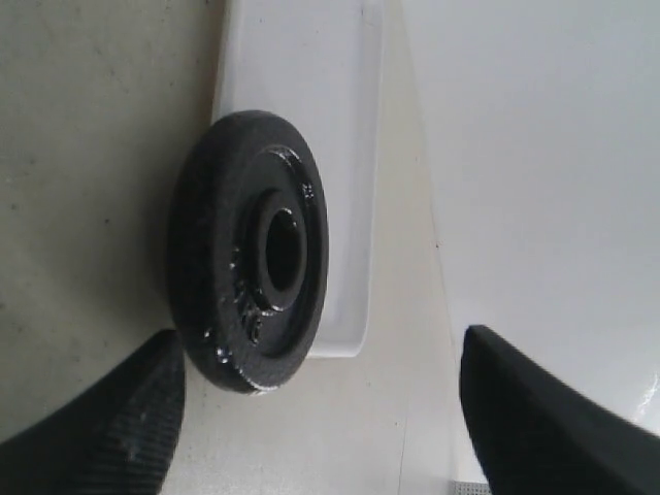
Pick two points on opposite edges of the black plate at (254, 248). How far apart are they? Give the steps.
Actual size ≈ 8.3 cm
Opposite edges: (247, 111), (247, 393)
Size in the image = 393 - 111 = 282 px
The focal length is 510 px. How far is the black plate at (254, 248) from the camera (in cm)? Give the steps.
Depth = focal length * actual size / size in the image = 510 * 8.3 / 282 = 15.0 cm
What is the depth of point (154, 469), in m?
0.098
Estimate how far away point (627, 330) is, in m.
0.783
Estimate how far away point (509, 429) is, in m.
0.094
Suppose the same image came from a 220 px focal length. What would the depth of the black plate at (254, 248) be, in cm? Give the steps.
Depth = focal length * actual size / size in the image = 220 * 8.3 / 282 = 6.5 cm
